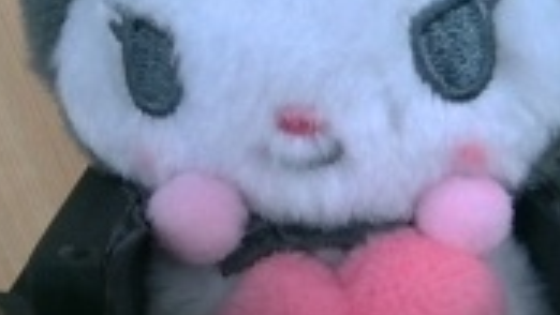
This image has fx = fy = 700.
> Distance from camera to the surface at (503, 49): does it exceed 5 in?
no
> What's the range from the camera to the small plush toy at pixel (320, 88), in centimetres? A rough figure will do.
Maybe 7 cm.
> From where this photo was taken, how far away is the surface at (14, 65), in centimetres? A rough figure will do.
I'd say 32 cm.
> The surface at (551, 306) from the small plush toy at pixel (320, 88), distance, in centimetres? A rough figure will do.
Roughly 4 cm in a straight line.
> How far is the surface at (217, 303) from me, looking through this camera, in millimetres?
I'd estimate 81 mm.
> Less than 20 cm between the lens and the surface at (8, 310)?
yes
